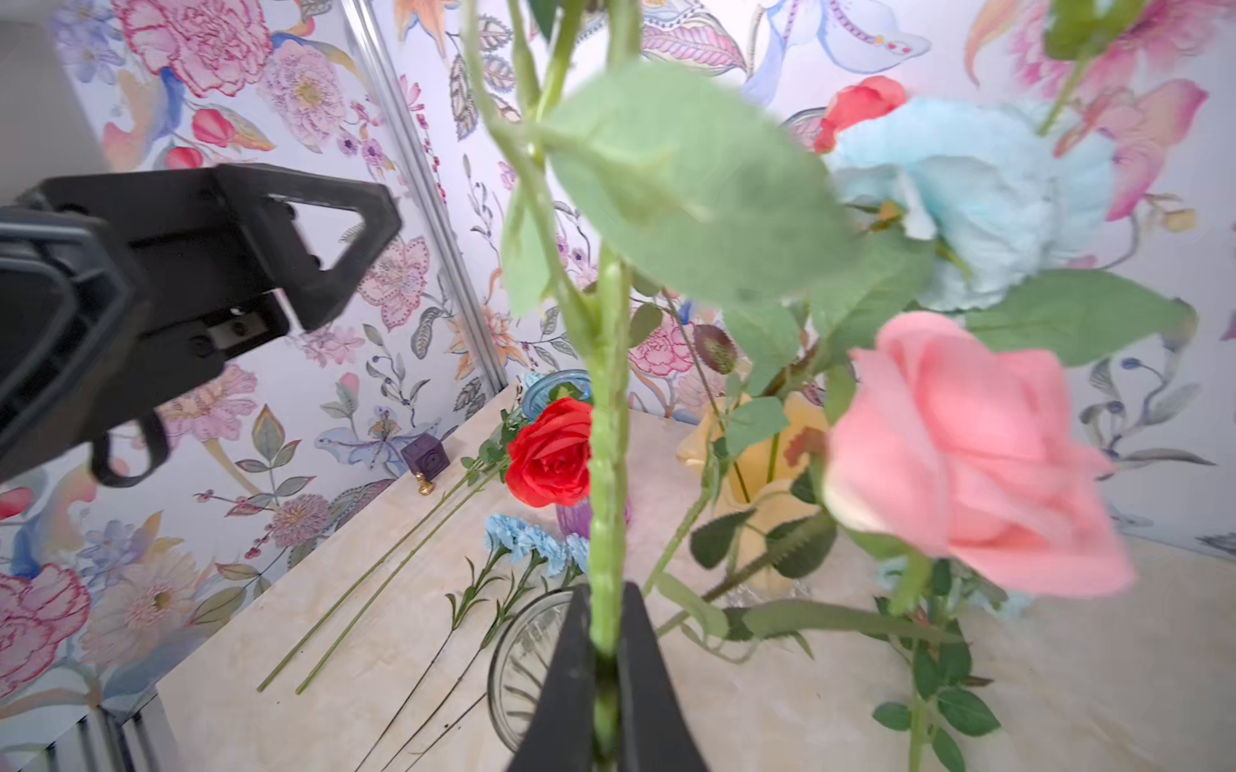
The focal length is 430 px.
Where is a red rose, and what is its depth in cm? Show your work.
Location: (551, 451)
Edge pixels: (547, 505), (550, 405)
Span in the image = √((550 - 547)² + (505 - 405)²) = 100 px
Actual span ≈ 6.8 cm
Distance = focal length × actual span / span in the image = 430 × 6.8 / 100 = 29.2 cm
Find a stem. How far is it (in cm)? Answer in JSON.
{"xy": [358, 580], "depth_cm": 65.7}
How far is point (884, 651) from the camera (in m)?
0.43
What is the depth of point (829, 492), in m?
0.11
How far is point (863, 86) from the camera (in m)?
0.40
